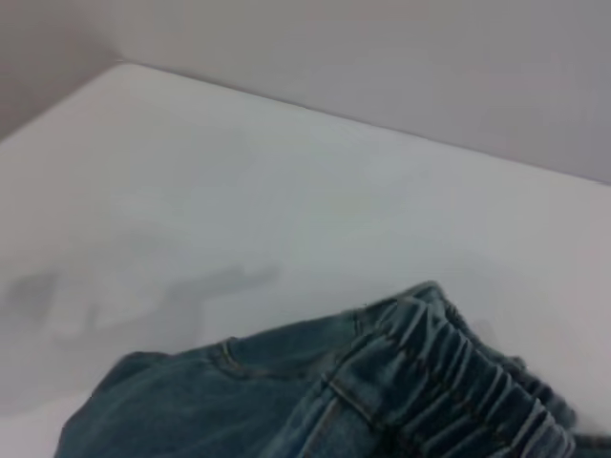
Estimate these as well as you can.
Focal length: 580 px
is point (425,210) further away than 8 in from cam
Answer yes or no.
Yes.
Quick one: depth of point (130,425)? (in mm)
299
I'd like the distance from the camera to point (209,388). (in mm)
306
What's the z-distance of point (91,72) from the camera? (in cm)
69.7
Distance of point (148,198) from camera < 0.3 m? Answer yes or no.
No.
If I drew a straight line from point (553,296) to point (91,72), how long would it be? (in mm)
594
